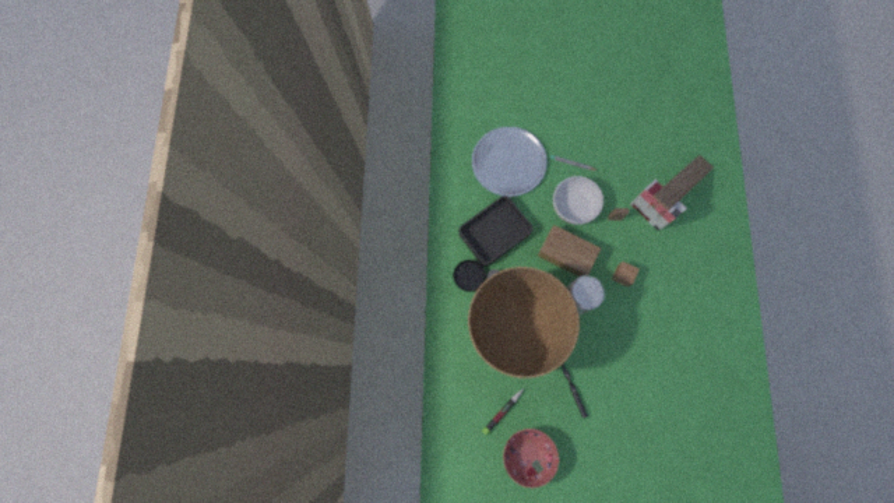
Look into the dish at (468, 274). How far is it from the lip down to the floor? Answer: 0.5 inches.
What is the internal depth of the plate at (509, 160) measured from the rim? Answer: 0.4 inches.
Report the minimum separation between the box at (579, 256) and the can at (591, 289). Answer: 0.7 inches.
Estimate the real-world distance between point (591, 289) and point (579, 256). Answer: 4.5 inches.
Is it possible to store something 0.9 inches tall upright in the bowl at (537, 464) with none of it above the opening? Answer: Yes.
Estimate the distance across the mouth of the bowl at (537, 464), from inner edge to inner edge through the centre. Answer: 4.1 inches.
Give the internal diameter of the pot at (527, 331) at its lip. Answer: 7.8 inches.
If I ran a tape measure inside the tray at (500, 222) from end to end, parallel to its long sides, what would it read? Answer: 5.2 inches.
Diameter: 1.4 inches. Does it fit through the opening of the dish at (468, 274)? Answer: Yes.
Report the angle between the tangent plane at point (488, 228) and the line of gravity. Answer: 90 deg.
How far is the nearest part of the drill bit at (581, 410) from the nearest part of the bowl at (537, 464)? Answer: 3.4 inches.
